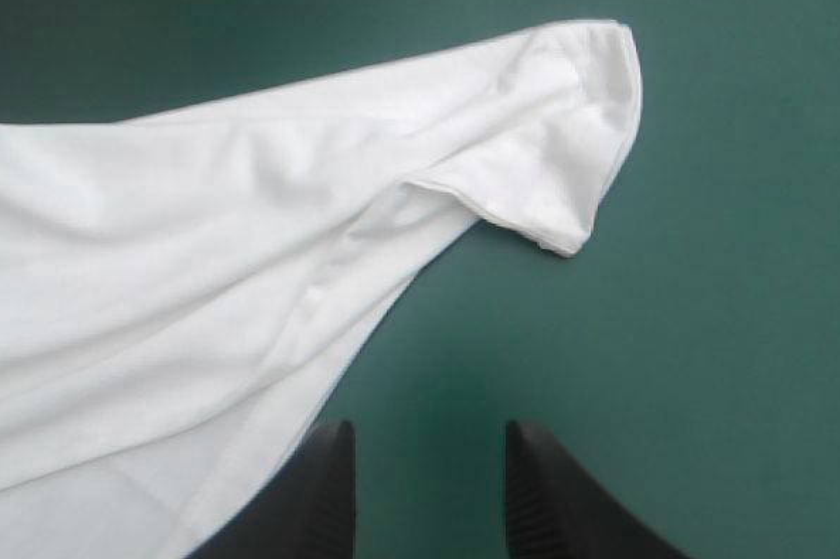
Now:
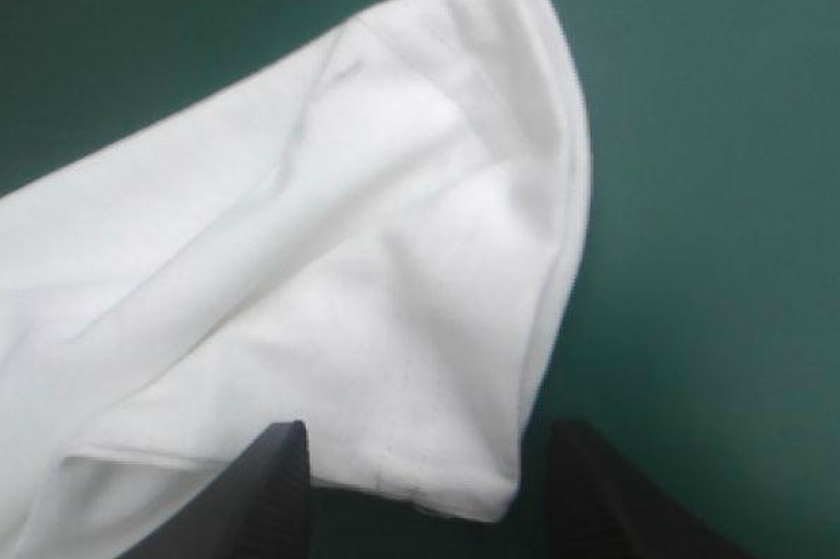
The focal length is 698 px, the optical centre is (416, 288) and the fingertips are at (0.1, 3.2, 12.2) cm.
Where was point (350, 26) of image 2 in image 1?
[541, 29]
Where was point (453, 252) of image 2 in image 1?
[580, 133]
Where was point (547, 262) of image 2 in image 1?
[621, 140]
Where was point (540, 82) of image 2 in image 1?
[625, 71]
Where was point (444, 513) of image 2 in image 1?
[553, 245]
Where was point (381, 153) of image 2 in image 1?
[543, 89]
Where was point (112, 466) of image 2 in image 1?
[417, 194]
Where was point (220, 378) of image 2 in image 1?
[467, 168]
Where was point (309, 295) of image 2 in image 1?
[506, 143]
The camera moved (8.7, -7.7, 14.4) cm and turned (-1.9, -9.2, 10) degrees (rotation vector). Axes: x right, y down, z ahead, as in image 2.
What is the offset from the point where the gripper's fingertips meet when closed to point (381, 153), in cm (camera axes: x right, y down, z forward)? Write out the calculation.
In image 1: (543, 89)
Lens distortion: small
With the camera's turn undone = (543, 89) rotated by (1.9, 9.2, -10) degrees = (624, 25)
Disparity in x = 624 - 381 = 243 px
Pixels from centre = 624 - 416 = 208 px
Depth = (focal length * move right - pixels from centre * move ahead) / disparity = (698 * 8.7 - 208 * 14.4) / 243 = (6072.6 - 2995.2) / 243 = 3077.4 / 243 = 12.7 cm
Right of the camera = (x - centre x) * depth / focal length = (381 - 416) * 12.7 / 698 = -0.6 cm
Down from the camera = (y - centre y) * depth / focal length = (153 - 288) * 12.7 / 698 = -2.5 cm
Offset = (right, down, depth) - fingertips = (-0.6, -2.5, 12.7) - (0.1, 3.2, 12.2) = (-0.7, -5.7, 0.5) cm
Between the fingers? no
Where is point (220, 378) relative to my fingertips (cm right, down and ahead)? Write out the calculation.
In image 1: (467, 168)
Lens distortion: small
With the camera's turn undone = (467, 168) rotated by (1.9, 9.2, -10) degrees = (558, 124)
Disparity in x = 558 - 220 = 338 px
Pixels from centre = 558 - 416 = 142 px
Depth = (focal length * move right - pixels from centre * move ahead) / disparity = (698 * 8.7 - 142 * 14.4) / 338 = (6072.6 - 2044.8) / 338 = 4027.8 / 338 = 11.9 cm
Right of the camera = (x - centre x) * depth / focal length = (220 - 416) * 11.9 / 698 = -3.3 cm
Down from the camera = (y - centre y) * depth / focal length = (378 - 288) * 11.9 / 698 = 1.5 cm
Offset = (right, down, depth) - fingertips = (-3.3, 1.5, 11.9) - (0.1, 3.2, 12.2) = (-3.4, -1.7, -0.3) cm
Between the fingers? maybe
